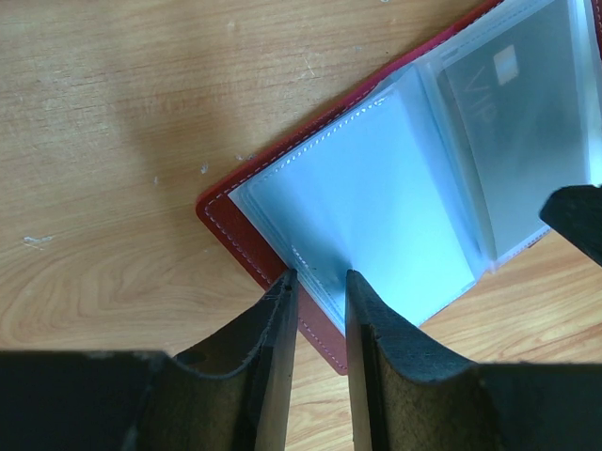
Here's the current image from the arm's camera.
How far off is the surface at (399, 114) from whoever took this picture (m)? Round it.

Around 0.13m.

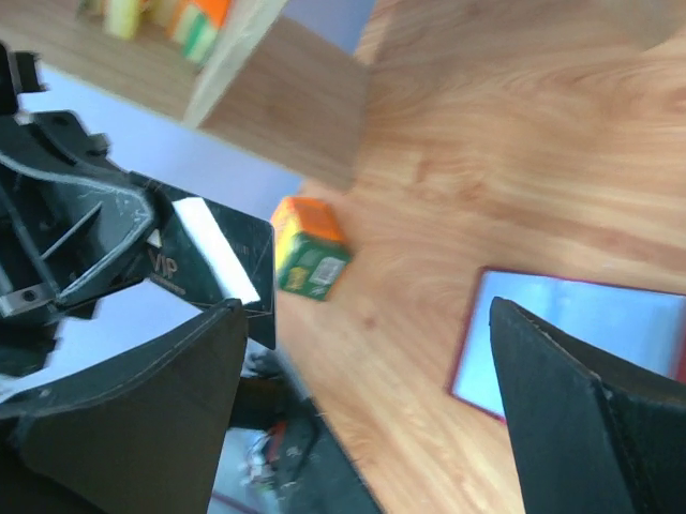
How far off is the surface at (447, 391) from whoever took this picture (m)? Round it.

Around 0.35m.

